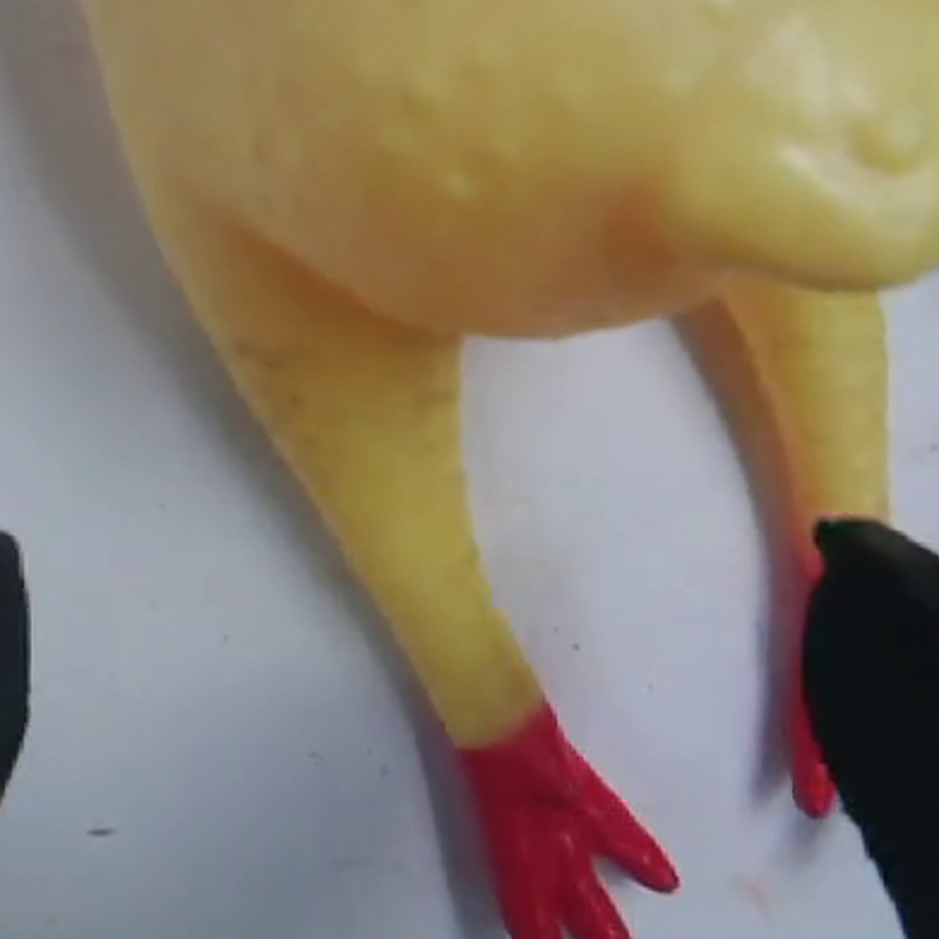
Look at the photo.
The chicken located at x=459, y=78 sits 6 centimetres from the gripper's fingertips.
